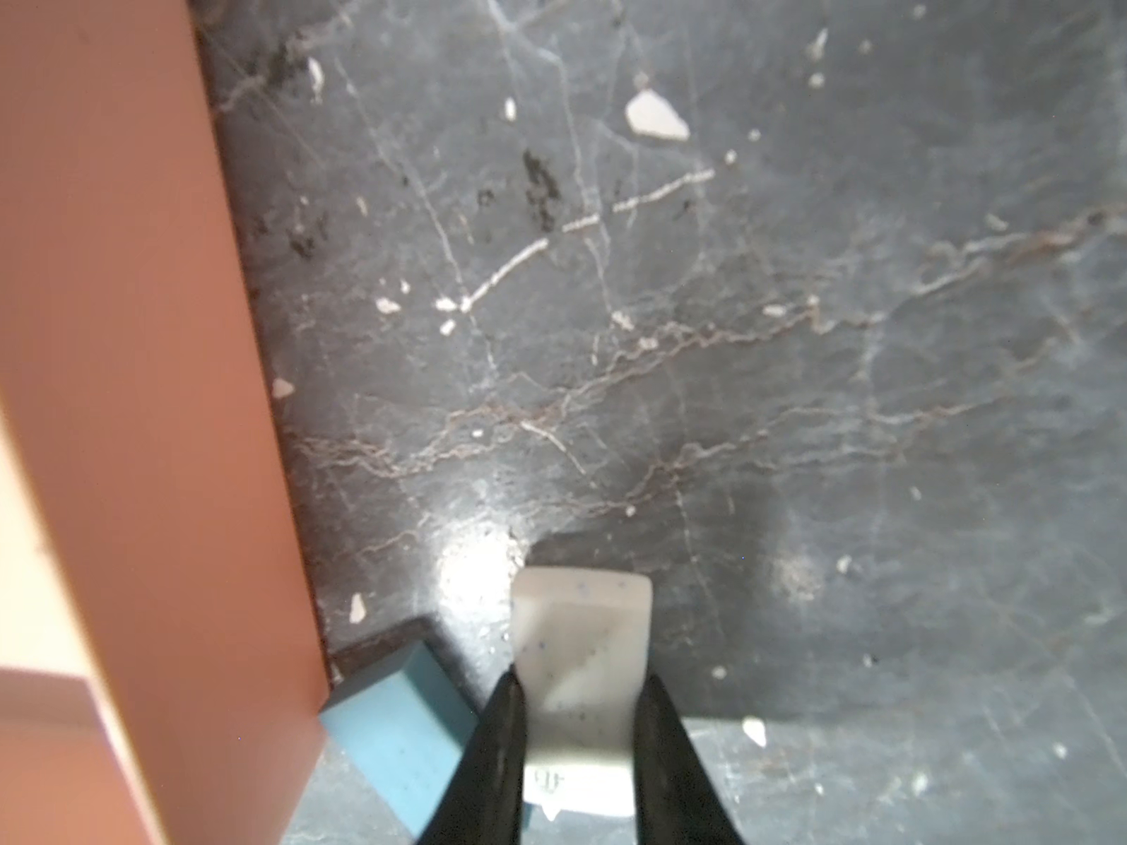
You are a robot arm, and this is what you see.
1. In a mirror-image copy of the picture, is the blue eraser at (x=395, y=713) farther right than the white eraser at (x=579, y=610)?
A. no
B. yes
B
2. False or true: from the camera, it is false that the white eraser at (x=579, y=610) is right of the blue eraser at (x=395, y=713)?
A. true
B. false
B
